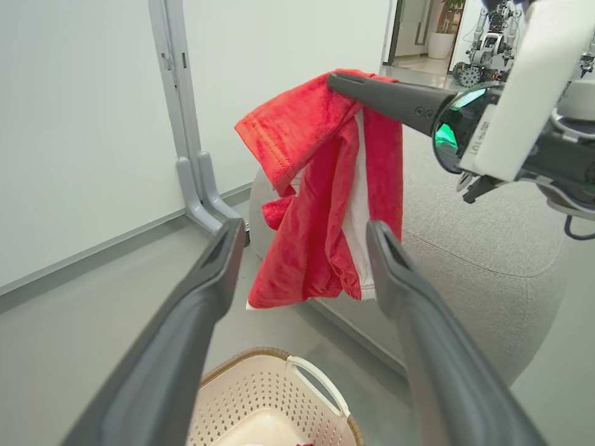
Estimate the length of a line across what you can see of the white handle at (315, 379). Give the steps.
Real size ≈ 10.7 cm
Edge pixels: (291, 355), (350, 414)
Size in pixels = sqrt((350 - 291)^2 + (414 - 355)^2) = 83 px
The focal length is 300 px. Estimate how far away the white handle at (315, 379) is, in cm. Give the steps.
Distance = focal length * real size / size in pixels = 300 * 10.7 / 83 = 38.7 cm
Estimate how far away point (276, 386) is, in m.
0.49
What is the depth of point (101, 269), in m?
0.80
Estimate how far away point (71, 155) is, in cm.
64.4
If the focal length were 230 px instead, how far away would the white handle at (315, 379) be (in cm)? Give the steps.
Distance = focal length * real size / size in pixels = 230 * 10.7 / 83 = 29.7 cm
